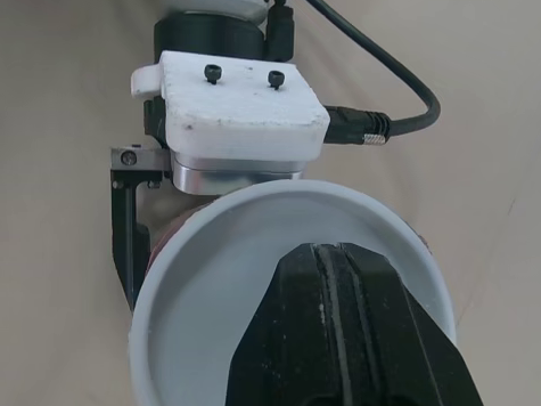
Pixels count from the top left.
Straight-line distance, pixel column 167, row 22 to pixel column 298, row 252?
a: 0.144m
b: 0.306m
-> a
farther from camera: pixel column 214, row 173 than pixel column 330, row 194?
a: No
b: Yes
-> b
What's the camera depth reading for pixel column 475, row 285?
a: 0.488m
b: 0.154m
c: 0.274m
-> c
